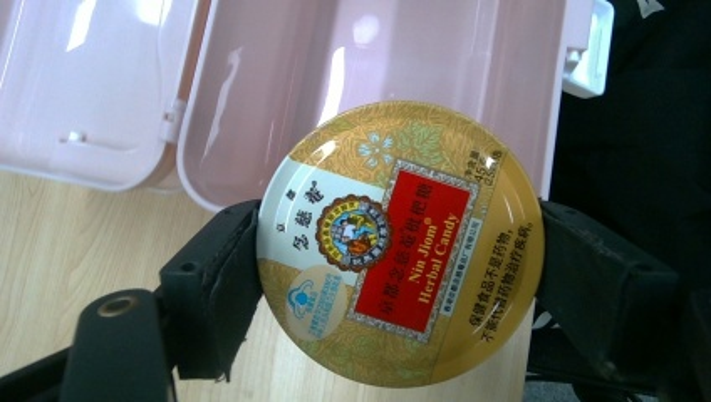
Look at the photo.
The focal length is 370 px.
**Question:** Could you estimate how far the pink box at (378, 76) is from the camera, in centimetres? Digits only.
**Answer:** 29.3

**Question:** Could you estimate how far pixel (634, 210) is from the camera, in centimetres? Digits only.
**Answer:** 27.6

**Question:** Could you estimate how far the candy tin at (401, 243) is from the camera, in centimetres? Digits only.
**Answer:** 8.4

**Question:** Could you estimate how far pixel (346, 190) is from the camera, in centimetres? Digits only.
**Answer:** 8.3

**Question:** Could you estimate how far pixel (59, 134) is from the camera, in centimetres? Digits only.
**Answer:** 20.6

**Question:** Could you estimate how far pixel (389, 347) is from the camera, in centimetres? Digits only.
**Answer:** 8.6

